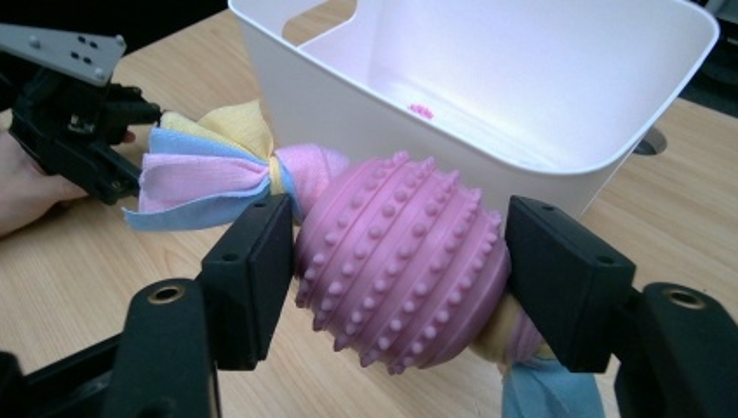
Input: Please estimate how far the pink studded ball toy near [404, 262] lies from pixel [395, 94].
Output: roughly 34.3 cm
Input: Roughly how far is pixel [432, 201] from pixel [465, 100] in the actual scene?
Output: roughly 30.8 cm
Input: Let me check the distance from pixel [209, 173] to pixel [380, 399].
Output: roughly 19.1 cm
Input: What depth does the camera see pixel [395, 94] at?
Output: roughly 40.1 cm
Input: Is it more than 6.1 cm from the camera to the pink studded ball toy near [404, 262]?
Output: yes
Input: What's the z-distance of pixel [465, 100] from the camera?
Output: roughly 36.8 cm
